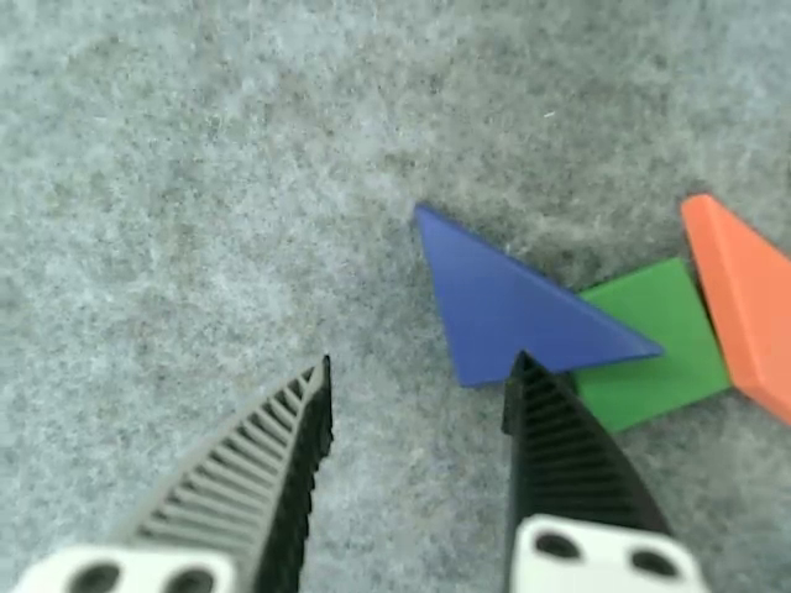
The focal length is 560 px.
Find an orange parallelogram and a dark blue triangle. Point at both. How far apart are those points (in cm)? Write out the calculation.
Orange parallelogram: at (745, 272), depth ≈ 13.4 cm
Dark blue triangle: at (501, 309), depth ≈ 13.6 cm
Difference in the image plane ≈ 5.8 cm
Depth difference = 13.6 − 13.4 = 0.2 cm
Total distance = √(difference in the image plane² + depth difference²) = √(5.8² + 0.2²) = 5.8 cm
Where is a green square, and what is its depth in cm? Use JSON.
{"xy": [655, 299], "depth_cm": 13.9}
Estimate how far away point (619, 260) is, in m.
0.150
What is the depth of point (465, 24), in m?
0.150
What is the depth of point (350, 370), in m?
0.152
